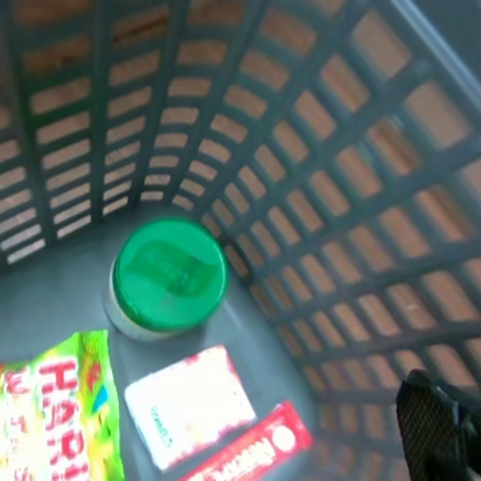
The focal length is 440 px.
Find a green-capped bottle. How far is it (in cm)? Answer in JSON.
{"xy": [167, 273], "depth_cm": 25.3}
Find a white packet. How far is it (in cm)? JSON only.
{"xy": [187, 400], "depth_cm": 29.0}
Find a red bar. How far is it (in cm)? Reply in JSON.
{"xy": [258, 448], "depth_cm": 30.3}
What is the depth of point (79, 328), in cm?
30.6
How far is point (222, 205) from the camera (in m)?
0.31
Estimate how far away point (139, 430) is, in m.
0.28
